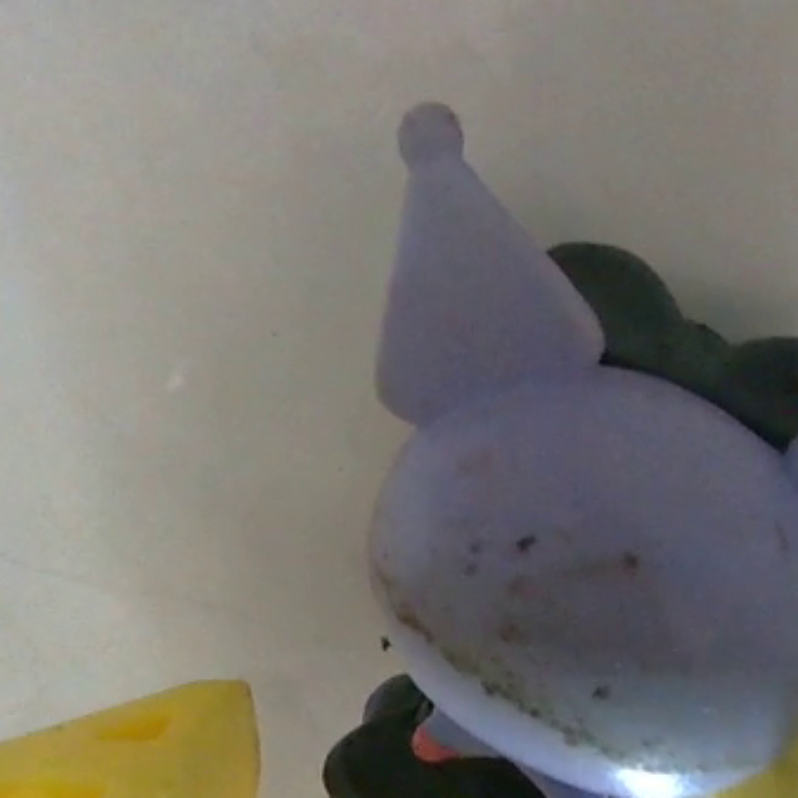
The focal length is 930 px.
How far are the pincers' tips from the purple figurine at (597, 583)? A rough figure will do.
It's 4 centimetres.

